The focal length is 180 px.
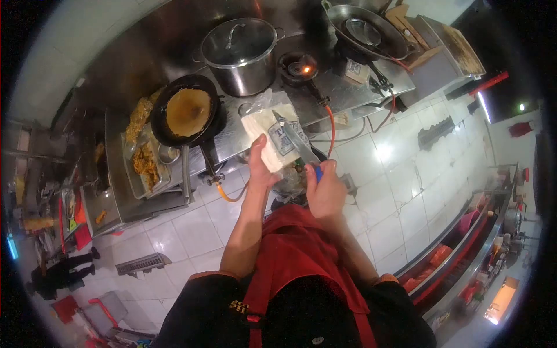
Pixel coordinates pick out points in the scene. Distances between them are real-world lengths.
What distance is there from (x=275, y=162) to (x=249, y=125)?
0.283 feet

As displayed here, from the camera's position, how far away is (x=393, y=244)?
142.8cm

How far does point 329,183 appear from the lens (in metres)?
0.339

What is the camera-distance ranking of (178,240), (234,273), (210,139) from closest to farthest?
(234,273) < (210,139) < (178,240)

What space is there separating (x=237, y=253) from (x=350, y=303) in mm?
256

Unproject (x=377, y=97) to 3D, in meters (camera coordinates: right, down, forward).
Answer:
(0.583, -0.443, 0.826)

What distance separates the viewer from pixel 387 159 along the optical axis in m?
1.482

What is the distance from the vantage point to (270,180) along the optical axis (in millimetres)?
385

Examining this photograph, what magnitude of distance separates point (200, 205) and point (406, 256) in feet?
7.120

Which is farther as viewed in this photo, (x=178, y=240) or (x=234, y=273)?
(x=178, y=240)

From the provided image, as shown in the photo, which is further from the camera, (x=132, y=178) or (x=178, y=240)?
(x=178, y=240)

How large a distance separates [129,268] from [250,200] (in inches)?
87.09

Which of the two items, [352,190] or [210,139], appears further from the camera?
[352,190]

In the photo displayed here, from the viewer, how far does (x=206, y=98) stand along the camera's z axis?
0.660 m

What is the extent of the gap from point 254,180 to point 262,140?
0.090 m

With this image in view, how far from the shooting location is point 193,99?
2.166 feet

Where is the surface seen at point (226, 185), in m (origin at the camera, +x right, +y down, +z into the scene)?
(-0.347, 0.075, 1.258)

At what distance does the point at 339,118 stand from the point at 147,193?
4.221 feet

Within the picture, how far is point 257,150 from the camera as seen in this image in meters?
0.340

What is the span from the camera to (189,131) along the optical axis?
654mm

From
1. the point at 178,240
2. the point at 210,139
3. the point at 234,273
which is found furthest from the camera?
the point at 178,240

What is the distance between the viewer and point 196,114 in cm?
66.0

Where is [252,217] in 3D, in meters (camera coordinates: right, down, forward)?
(-0.048, 0.093, 0.382)
